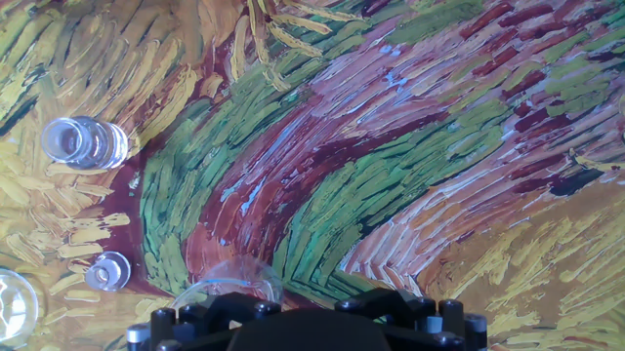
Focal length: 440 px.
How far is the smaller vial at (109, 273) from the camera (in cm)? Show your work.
Real size ≈ 3.5 cm
Edges: (95, 260), (122, 286)
Apparent size = √((122 − 95)² + (286 − 260)²) = 37 px
Distance from the camera = focal length × real size / apparent size = 440 × 3.5 / 37 = 41.6 cm
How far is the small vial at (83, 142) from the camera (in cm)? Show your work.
Real size ≈ 7.3 cm
Edges: (42, 142), (127, 142)
Apparent size = 127 − 42 = 85 px
Distance from the camera = focal length × real size / apparent size = 440 × 7.3 / 85 = 37.8 cm
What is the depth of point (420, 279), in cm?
42.7
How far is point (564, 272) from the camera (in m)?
0.429
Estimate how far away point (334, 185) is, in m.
0.425
